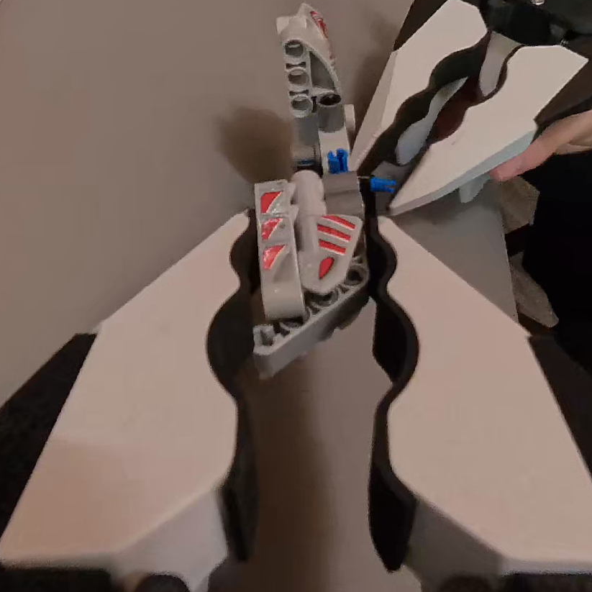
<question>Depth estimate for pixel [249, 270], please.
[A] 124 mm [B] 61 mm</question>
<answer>[A]</answer>
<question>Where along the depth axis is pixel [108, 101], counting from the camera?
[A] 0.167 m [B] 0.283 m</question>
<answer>[A]</answer>
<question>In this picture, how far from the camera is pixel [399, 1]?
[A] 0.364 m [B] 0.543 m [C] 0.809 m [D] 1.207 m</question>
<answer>[A]</answer>
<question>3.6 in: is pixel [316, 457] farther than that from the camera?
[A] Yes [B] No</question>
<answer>[A]</answer>
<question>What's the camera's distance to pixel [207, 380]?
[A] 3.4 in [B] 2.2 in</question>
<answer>[A]</answer>
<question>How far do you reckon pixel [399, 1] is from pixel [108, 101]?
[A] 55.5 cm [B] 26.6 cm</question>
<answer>[B]</answer>
